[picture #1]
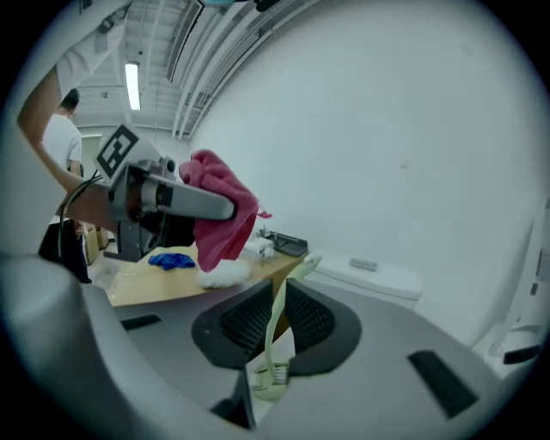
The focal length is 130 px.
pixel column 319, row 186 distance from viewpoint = 23.9 inches.
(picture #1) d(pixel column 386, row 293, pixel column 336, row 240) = 13.0 inches.
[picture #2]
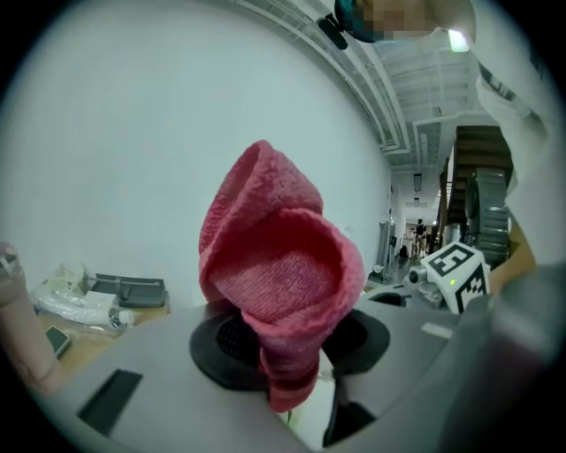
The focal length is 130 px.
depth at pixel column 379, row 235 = 79.2 inches.
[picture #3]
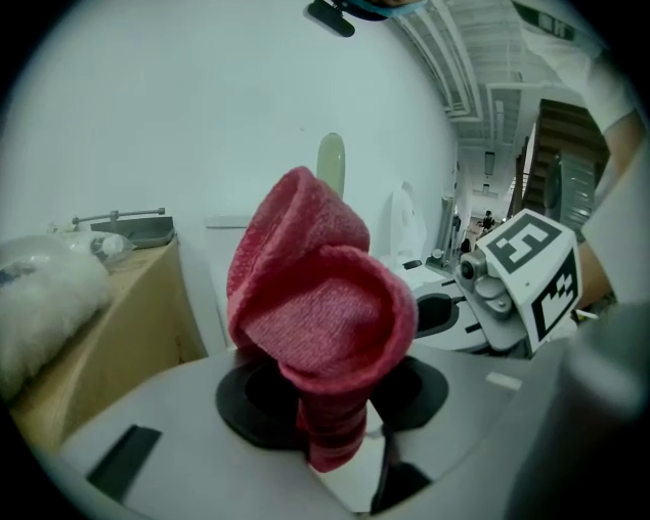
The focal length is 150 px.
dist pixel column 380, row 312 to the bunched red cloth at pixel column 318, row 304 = 1.0 inches.
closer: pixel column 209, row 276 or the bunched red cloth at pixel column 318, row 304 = The bunched red cloth at pixel column 318, row 304.
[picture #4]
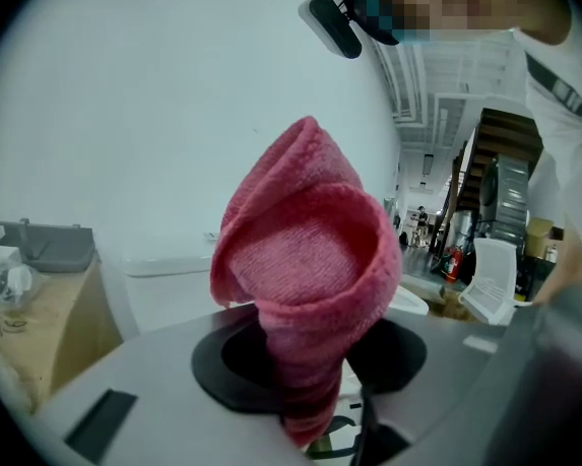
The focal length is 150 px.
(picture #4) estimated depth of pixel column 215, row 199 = 17.2 inches.
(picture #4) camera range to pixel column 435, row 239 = 144.8 inches.
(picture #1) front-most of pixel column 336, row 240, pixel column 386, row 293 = Pixel column 386, row 293.
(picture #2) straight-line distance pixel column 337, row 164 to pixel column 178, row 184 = 43.7 inches.
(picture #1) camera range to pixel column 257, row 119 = 35.6 inches.
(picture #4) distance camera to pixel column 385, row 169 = 69.0 inches.
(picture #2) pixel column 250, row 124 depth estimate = 22.2 inches.
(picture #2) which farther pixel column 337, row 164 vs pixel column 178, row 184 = Pixel column 337, row 164.
